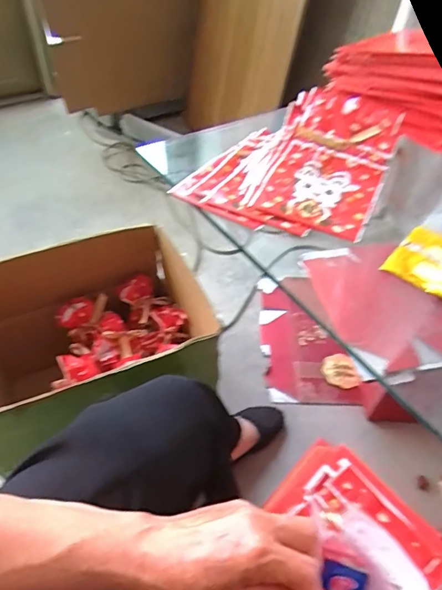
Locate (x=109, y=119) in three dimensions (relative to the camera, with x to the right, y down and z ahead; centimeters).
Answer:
(-46.0, -72.6, 175.0)

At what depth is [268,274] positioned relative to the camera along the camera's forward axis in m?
1.17

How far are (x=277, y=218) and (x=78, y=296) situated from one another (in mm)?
491

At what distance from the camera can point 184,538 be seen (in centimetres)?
30.4

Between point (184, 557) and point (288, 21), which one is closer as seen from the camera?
point (184, 557)

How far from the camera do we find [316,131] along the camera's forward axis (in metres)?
0.64

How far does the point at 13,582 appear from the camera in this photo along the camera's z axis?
10.67 inches

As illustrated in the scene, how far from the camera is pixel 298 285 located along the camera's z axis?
1129 mm

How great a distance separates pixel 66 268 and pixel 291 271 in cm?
65.3

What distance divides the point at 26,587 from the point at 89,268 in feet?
2.01

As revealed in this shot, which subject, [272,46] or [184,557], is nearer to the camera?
[184,557]

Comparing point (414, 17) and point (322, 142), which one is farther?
point (414, 17)

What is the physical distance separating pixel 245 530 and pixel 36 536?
14.1cm

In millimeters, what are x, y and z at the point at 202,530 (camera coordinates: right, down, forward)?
(-13, 170, 305)

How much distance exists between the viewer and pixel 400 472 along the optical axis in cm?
81.4

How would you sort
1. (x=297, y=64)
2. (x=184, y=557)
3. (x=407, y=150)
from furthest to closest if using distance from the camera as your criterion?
(x=297, y=64)
(x=407, y=150)
(x=184, y=557)

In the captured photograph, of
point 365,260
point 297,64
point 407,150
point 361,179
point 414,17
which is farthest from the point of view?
point 365,260

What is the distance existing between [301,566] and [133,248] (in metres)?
0.64

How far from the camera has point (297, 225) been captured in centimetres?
54.9

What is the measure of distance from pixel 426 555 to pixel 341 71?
0.78 m

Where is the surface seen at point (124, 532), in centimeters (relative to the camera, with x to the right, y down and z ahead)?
(-6.9, 17.0, 30.2)

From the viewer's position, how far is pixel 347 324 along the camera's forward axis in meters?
1.61

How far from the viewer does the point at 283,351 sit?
0.99 m
